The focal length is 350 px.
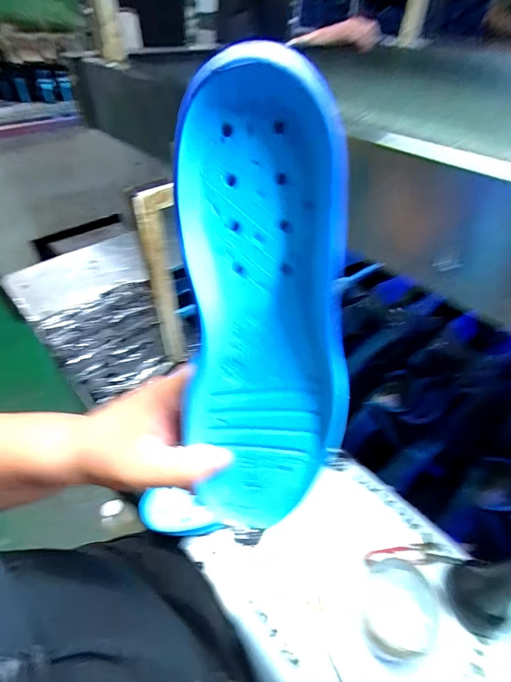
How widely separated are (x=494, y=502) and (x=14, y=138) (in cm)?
185.2

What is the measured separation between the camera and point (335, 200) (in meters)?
0.160

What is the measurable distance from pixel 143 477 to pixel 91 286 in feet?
2.423

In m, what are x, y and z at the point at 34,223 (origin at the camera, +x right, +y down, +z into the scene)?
(-0.946, -0.505, 1.517)

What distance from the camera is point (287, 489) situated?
0.239 metres

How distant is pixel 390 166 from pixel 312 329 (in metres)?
0.141

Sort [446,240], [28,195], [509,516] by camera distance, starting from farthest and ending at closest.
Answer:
[28,195] → [509,516] → [446,240]

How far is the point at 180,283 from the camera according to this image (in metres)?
0.492

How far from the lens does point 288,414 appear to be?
0.738ft

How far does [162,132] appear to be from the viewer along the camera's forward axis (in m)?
0.530

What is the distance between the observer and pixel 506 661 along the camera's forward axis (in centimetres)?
36.9

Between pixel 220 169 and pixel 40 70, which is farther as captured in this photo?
pixel 40 70

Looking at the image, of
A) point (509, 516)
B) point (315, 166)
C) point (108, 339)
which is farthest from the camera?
point (108, 339)

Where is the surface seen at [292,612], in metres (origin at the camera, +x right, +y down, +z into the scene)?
(0.040, 0.300, 0.391)

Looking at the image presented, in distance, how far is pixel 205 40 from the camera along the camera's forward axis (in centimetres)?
56.0

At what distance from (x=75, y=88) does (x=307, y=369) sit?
592 mm

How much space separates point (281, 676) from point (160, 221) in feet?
1.680

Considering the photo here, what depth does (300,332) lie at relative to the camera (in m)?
0.201

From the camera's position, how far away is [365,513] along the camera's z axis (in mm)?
465

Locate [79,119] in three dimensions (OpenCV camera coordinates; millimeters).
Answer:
(-676, -847, 1355)

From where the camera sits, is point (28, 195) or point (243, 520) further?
point (28, 195)

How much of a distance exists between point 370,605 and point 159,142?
68.7 centimetres

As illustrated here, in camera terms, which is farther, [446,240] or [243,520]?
[446,240]
